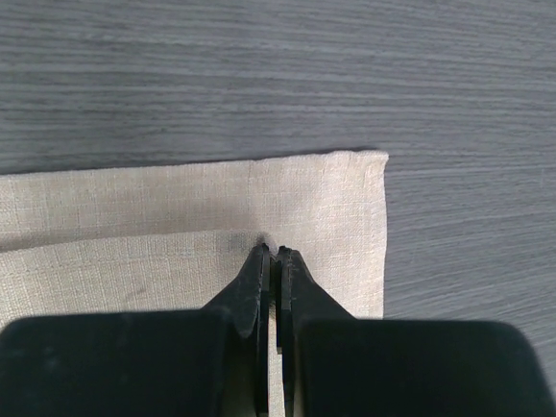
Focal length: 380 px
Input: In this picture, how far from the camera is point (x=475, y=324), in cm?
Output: Roughly 3.3 cm.
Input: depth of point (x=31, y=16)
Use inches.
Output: Roughly 5.2 in.
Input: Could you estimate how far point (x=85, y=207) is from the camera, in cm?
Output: Roughly 14.8 cm.
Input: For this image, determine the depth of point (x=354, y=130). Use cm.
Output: Roughly 18.2 cm.
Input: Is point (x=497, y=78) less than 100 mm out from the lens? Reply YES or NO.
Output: NO.
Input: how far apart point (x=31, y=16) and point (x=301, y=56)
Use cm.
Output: Roughly 10.2 cm.
